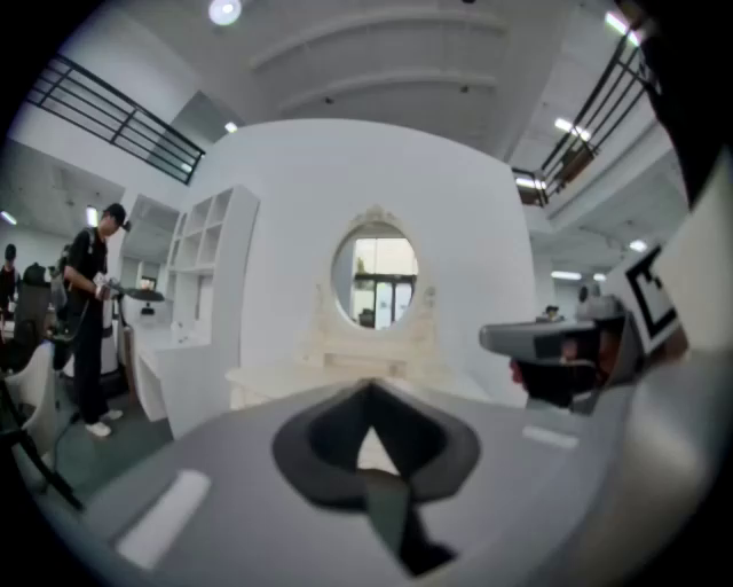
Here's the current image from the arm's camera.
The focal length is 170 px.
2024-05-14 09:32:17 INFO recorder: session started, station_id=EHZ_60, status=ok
<question>How much distance separates the camera from the table at <288, 384>?</question>
<answer>54.0 centimetres.</answer>
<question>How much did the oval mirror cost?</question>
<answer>Can't tell from the photo</answer>
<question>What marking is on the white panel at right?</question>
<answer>A black square-shaped marker pattern</answer>
<question>How far away from the viewer does the spot at <472, 173> sit?</question>
<answer>83.8 centimetres.</answer>
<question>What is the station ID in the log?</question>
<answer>EHZ_60</answer>
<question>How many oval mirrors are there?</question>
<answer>One</answer>
